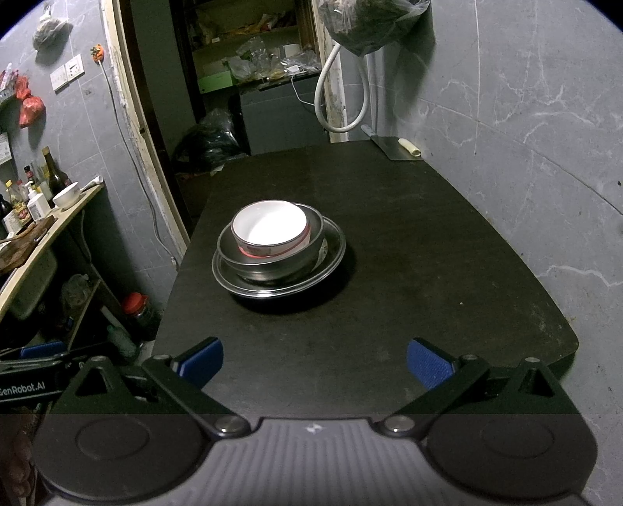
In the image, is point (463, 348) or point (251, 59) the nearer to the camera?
point (463, 348)

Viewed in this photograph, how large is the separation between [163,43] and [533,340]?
2408mm

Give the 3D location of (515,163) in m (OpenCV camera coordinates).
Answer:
(0.269, -0.142, 0.300)

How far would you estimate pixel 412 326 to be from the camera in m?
0.276

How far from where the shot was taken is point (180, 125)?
5.807ft

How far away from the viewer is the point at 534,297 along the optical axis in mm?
271

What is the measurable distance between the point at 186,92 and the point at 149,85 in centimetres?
37.5

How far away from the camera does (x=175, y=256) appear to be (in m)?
1.203

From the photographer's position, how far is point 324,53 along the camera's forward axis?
77.4 centimetres

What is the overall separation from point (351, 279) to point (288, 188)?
0.284m

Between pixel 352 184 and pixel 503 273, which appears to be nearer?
pixel 503 273

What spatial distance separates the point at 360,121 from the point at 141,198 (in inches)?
34.85

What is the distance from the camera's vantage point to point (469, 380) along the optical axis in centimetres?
6.8

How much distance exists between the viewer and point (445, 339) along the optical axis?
0.257 metres

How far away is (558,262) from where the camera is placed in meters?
0.252

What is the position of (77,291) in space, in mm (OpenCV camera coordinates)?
(-1013, 94, 919)

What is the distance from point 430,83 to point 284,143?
3.151 feet

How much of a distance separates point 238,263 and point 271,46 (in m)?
2.164

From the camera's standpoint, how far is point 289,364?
10.34 inches

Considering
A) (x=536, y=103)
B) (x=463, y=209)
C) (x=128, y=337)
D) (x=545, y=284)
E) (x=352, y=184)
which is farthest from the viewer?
(x=128, y=337)

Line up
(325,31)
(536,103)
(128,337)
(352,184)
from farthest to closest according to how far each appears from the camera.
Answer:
1. (128,337)
2. (325,31)
3. (352,184)
4. (536,103)

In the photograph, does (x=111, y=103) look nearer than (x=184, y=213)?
Yes

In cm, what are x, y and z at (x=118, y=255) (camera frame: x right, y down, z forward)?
(-92.8, -6.6, 113.0)
